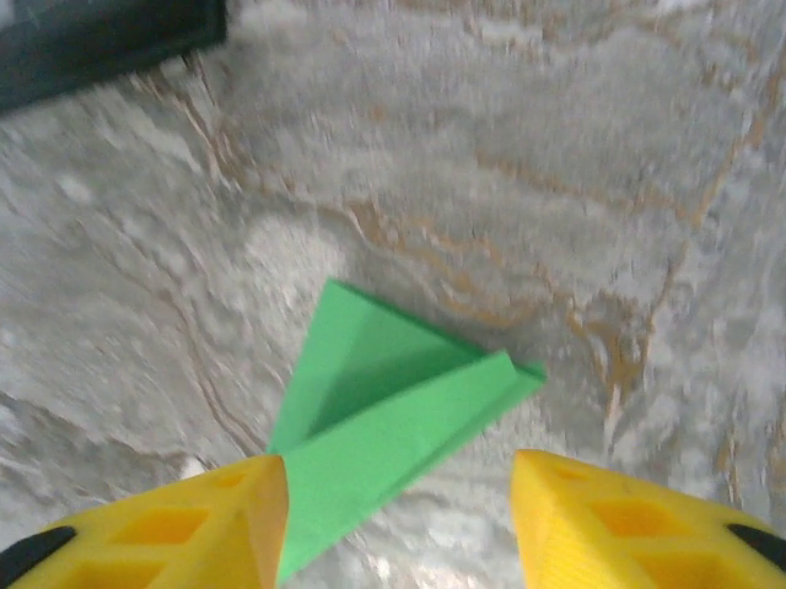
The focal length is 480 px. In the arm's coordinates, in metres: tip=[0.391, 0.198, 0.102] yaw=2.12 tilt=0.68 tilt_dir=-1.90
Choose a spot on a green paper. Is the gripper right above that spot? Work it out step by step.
Green paper: pixel (388, 395)
Spot straight below the gripper: (507, 409)
Offset right in the picture ≈ -0.046 m
Offset up in the picture ≈ 0.003 m
Picture right, in the arm's axes = (cos(yaw), sin(yaw)) = (cos(2.12), sin(2.12)) = (-0.522, 0.853)
Picture up, in the arm's axes = (-sin(yaw), cos(yaw)) = (-0.853, -0.522)
Move = offset right * picture right + offset up * picture up = -0.046 * (-0.522, 0.853) + 0.003 * (-0.853, -0.522) = (0.021, -0.041) m
New position = tip + move = (0.391, 0.198) + (0.021, -0.041) = (0.412, 0.157) m
Distance to move = sqrt(0.021^2 + (-0.041)^2) = 0.046 m
Lined up (within 0.02 m)? 0.046 >= 0.02, so no
